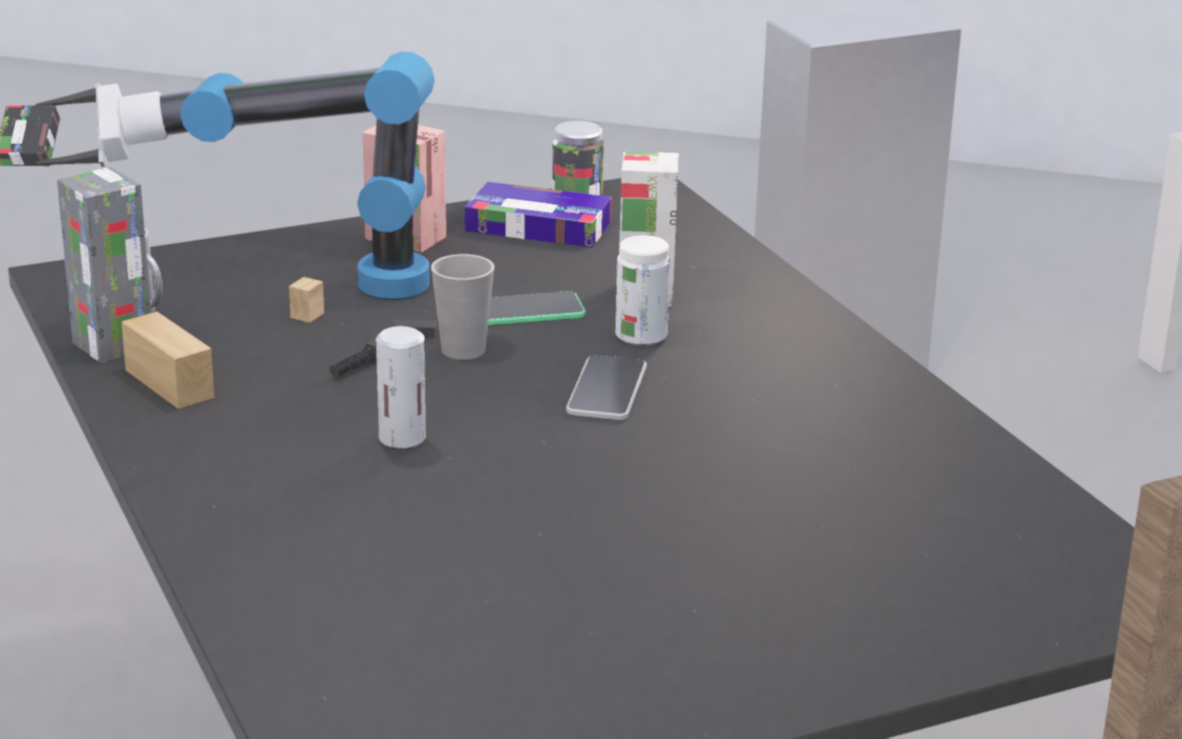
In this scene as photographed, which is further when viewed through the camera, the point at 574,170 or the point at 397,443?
the point at 574,170

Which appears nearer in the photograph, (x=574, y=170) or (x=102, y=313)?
(x=102, y=313)

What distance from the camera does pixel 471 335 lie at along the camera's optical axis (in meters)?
2.641

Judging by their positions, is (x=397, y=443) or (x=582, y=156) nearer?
(x=397, y=443)

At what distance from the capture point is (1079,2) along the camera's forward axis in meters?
5.406

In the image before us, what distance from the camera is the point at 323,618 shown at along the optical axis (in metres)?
2.126

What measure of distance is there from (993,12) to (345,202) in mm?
1718

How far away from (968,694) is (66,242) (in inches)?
48.79

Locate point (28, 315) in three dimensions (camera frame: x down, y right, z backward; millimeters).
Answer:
(-70, -731, -2783)

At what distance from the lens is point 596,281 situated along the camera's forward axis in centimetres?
287.9

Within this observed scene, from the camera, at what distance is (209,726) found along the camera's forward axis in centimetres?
335.0

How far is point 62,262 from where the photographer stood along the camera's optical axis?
2.901 metres

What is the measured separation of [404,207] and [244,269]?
0.909 ft

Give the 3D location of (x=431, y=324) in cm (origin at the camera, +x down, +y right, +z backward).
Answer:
(-5.7, -20.2, -271.1)

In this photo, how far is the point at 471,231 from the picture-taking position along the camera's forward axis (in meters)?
3.023

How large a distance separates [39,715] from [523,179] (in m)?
2.455

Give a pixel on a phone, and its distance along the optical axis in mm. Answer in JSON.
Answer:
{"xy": [607, 387], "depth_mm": 2577}

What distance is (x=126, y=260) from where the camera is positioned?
259.7 cm

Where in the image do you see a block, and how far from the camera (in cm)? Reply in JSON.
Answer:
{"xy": [168, 359], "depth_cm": 250.7}
